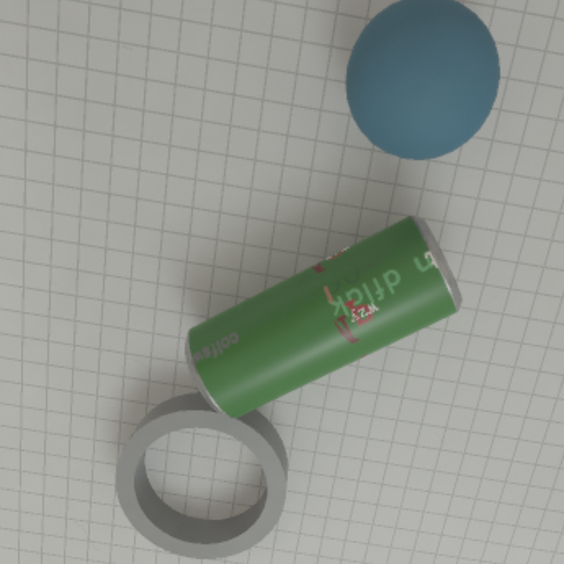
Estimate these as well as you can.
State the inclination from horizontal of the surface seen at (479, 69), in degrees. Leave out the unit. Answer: 37
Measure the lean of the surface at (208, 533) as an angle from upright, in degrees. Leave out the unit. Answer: 0
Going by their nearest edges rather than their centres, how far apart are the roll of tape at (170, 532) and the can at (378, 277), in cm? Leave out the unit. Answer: 0.5
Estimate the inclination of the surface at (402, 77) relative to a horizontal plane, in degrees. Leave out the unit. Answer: 22
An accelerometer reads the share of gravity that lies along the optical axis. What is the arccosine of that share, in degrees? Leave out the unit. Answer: 14
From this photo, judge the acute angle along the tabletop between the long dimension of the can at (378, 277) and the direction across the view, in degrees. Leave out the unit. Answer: 28
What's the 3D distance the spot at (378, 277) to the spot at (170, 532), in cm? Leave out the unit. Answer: 19.9
